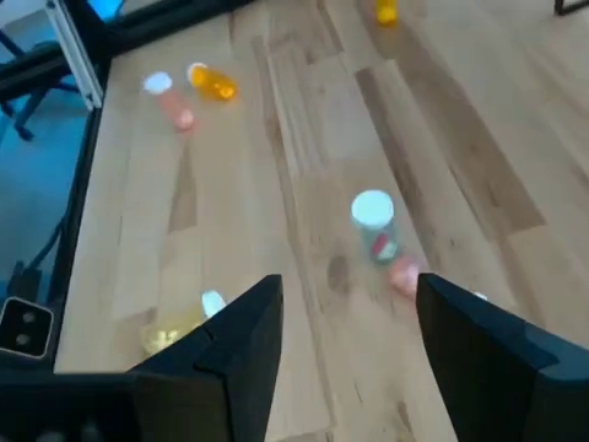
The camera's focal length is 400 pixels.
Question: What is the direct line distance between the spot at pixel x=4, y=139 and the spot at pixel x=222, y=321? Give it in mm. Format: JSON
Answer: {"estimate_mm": 2748}

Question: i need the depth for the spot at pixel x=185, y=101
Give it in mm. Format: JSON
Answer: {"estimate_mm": 485}

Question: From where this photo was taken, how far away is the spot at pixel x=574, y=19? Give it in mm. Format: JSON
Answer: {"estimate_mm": 361}

